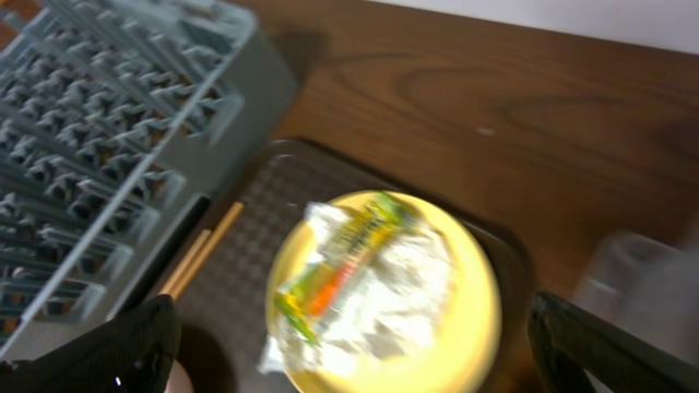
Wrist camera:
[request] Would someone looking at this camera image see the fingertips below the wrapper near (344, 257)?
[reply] Yes.
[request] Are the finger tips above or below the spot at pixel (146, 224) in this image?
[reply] Below.
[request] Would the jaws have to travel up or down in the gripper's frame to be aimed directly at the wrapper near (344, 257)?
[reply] Down.
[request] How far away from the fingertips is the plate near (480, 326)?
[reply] 20.9 cm.
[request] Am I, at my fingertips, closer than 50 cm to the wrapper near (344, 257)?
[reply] Yes.
